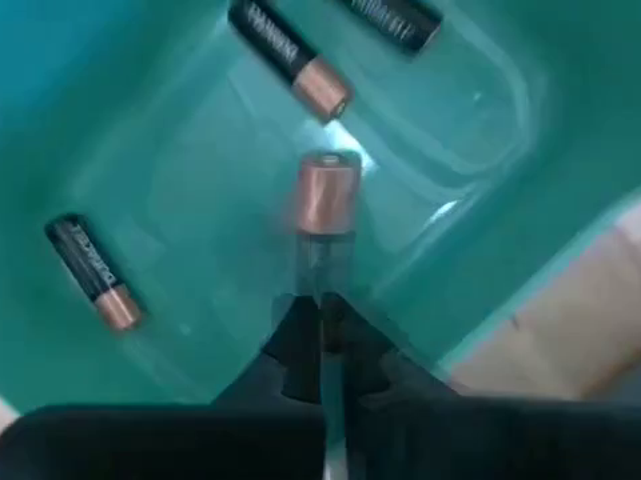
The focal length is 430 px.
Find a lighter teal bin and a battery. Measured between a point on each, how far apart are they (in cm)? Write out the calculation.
Lighter teal bin: at (32, 108), depth ≈ 13.2 cm
Battery: at (88, 262), depth ≈ 16.1 cm
Offset in the image plane ≈ 4.9 cm
Depth offset = 16.1 − 13.2 = 2.9 cm
Straight-line distance = √(offset in the image plane² + depth offset²) = √(4.9² + 2.9²) = 5.7 cm
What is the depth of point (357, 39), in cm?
14.6
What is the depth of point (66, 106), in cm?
14.2
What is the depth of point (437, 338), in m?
0.114
